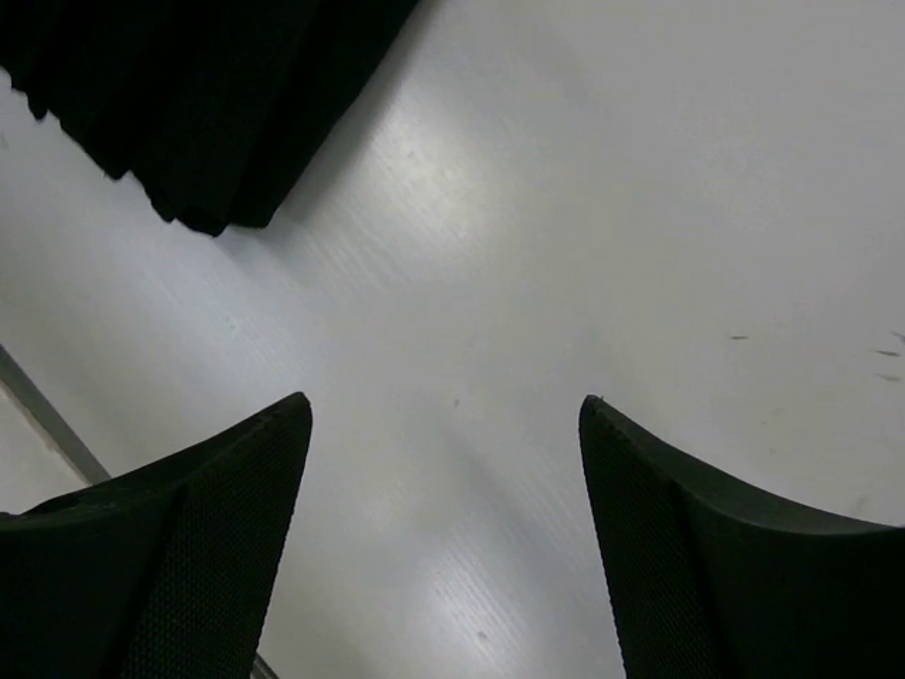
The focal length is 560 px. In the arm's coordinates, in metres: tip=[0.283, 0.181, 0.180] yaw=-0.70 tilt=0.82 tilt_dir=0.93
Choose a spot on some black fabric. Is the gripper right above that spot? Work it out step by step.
Black fabric: at (208, 98)
Going straight down, the gripper lands at: (473, 354)
Gap right in the image ≈ -0.129 m
Gap up in the image ≈ 0.129 m
Image right, in the arm's axes = (cos(yaw), sin(yaw)) = (cos(-0.70), sin(-0.70)) = (0.765, -0.644)
Image up, in the arm's axes = (-sin(yaw), cos(yaw)) = (0.644, 0.765)
Move = gap right * image right + gap up * image up = -0.129 * (0.765, -0.644) + 0.129 * (0.644, 0.765) = (-0.016, 0.182) m
Target = tip + move = (0.283, 0.181) + (-0.016, 0.182) = (0.267, 0.363) m
Length of the move = sqrt((-0.016)^2 + 0.182^2) = 0.183 m
Lined up (within 0.02 m)? 0.183 >= 0.02, so no
